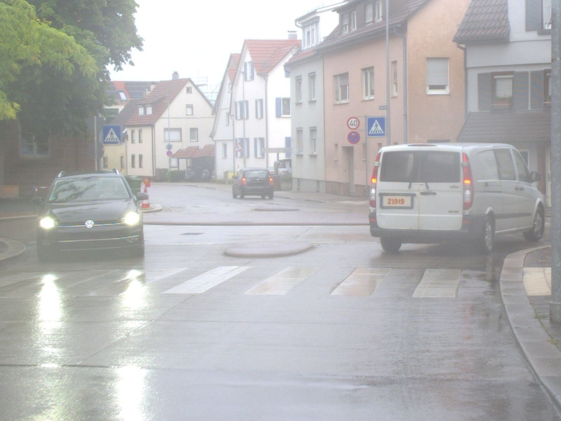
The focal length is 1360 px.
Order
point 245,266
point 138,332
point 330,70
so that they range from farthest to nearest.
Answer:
point 330,70, point 245,266, point 138,332

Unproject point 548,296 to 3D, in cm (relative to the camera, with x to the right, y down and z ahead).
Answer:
(312, 99, 1582)

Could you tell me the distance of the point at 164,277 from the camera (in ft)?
60.8

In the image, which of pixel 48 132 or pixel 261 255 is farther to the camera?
pixel 48 132

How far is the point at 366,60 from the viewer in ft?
200

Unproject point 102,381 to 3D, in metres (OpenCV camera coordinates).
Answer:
(-1.29, 1.22, 9.87)

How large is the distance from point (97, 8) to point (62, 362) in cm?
3468

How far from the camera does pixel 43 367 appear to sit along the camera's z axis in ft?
34.7

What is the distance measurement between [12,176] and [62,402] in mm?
37189

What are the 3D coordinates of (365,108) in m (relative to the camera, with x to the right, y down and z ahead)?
(3.86, -4.59, 61.69)

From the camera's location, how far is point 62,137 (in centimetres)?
5050

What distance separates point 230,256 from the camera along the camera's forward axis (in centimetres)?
2204

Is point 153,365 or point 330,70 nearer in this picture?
point 153,365

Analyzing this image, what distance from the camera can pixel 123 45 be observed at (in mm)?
48080

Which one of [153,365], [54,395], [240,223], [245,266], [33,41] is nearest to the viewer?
[54,395]

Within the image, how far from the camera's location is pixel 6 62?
24249mm

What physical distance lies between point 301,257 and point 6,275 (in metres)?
4.80

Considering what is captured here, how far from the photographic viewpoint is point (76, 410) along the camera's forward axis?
8699 mm

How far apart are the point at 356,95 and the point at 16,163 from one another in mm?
23083

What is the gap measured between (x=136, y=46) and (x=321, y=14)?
27230 millimetres

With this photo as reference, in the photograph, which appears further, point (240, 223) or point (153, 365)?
point (240, 223)

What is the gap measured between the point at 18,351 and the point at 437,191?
1127 cm

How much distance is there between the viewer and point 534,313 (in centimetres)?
1313
